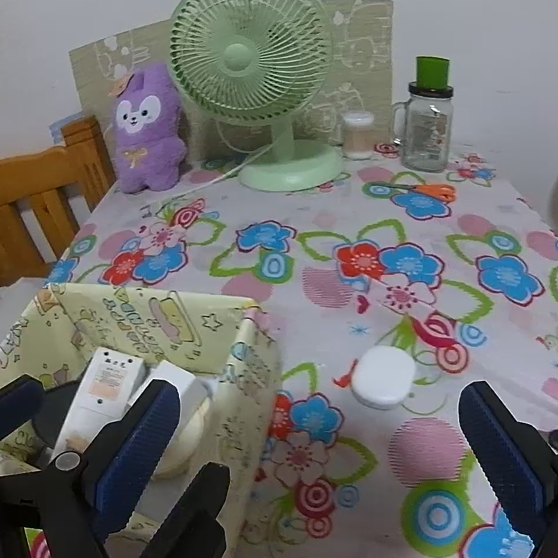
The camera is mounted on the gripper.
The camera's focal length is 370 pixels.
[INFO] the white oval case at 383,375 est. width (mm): 47
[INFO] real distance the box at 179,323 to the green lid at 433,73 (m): 0.485
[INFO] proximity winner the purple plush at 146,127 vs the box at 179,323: box
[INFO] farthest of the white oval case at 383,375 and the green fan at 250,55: green fan
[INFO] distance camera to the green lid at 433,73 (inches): 18.0
